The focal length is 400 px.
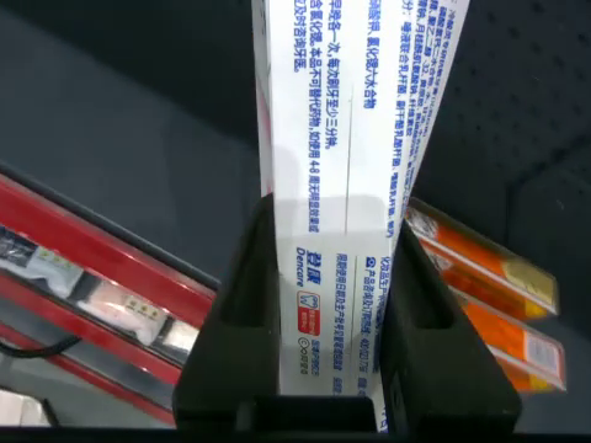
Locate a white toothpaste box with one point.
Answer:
(355, 135)

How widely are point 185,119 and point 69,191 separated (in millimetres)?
117

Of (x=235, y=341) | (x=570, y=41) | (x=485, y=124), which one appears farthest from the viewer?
(x=485, y=124)

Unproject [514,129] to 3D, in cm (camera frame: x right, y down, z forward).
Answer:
(23.7, -10.0, 43.7)

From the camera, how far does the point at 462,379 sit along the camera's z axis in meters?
0.071

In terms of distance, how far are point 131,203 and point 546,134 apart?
0.421 metres

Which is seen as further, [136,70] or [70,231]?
[136,70]

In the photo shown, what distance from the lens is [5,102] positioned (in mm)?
313

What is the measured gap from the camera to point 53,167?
0.308 m

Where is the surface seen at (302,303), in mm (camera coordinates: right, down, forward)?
(2, 19, 92)

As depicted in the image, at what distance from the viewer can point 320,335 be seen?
3.74 inches

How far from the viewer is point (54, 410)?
933 mm

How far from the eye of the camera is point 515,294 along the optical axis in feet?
0.893

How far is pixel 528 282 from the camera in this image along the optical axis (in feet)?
0.922

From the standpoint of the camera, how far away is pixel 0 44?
33.0cm

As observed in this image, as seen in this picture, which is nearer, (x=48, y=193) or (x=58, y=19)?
(x=48, y=193)

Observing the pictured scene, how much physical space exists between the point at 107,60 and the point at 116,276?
198mm

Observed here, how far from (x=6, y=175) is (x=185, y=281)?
15.7cm
